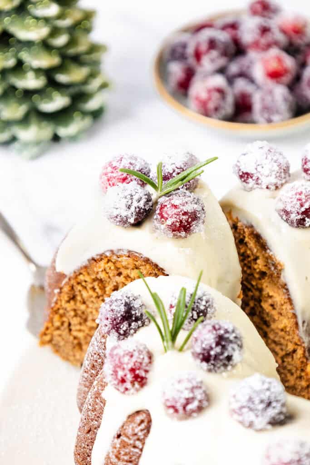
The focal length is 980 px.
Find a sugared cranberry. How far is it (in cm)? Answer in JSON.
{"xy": [258, 403], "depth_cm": 26.5}
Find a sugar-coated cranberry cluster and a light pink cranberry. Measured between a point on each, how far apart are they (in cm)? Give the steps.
Sugar-coated cranberry cluster: at (141, 201), depth ≈ 31.7 cm
Light pink cranberry: at (262, 167), depth ≈ 33.1 cm
Difference across the image ≈ 4.3 cm
Depth difference = 33.1 − 31.7 = 1.4 cm
Straight-line distance = √(difference across the image² + depth difference²) = √(4.3² + 1.4²) = 4.5 cm
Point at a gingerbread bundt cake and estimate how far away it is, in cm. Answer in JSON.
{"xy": [137, 243], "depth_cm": 32.4}
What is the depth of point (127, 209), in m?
0.318
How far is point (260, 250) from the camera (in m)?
0.336
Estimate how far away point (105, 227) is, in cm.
32.9
